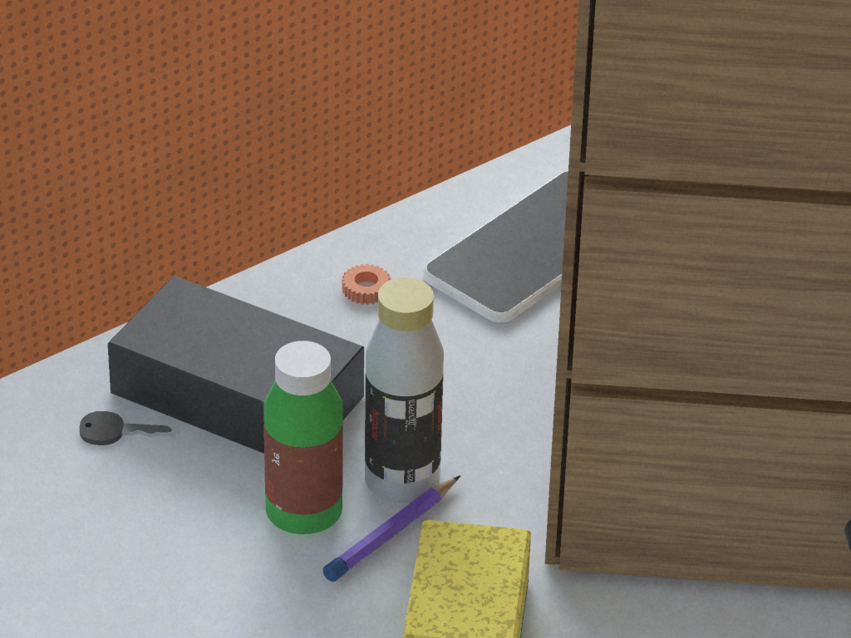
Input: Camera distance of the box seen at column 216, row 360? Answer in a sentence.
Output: It's about 6.0 ft away.
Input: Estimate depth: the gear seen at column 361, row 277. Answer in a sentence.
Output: The depth is 6.3 ft.
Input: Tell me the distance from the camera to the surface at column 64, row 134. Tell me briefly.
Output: Estimated at 7.5 ft.
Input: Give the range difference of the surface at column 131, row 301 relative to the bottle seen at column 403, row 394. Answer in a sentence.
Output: My estimate is 2.3 ft.
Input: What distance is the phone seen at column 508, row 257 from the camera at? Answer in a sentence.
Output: The phone seen at column 508, row 257 sits about 6.4 ft away.
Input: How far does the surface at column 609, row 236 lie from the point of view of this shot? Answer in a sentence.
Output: That's 5.2 ft.
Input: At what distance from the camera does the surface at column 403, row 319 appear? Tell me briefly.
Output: Maybe 5.6 ft.
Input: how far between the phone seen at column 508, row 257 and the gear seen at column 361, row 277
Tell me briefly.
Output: Roughly 0.3 ft in a straight line.
